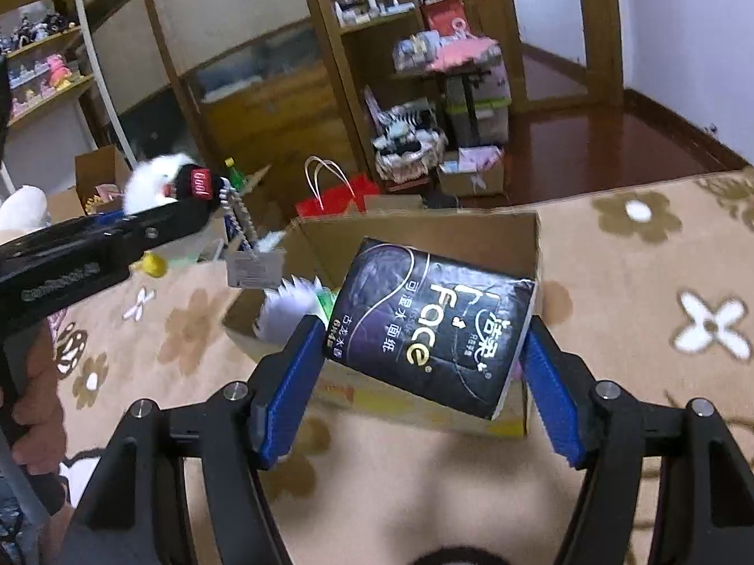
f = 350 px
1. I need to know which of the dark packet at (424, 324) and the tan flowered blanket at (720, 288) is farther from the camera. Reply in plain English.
Comparing how far the dark packet at (424, 324) and the tan flowered blanket at (720, 288) are from the camera, the farther is the tan flowered blanket.
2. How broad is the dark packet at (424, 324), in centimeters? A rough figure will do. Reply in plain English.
The breadth of the dark packet at (424, 324) is about 4 cm.
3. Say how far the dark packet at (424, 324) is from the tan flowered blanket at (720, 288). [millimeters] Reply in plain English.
Straight-line distance, the dark packet at (424, 324) to the tan flowered blanket at (720, 288): 345 mm.
